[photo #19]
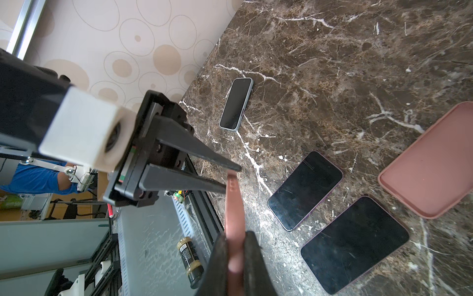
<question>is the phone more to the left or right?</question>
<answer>Right</answer>
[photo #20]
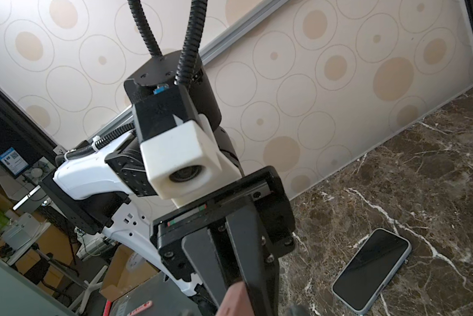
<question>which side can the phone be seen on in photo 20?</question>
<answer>Right</answer>
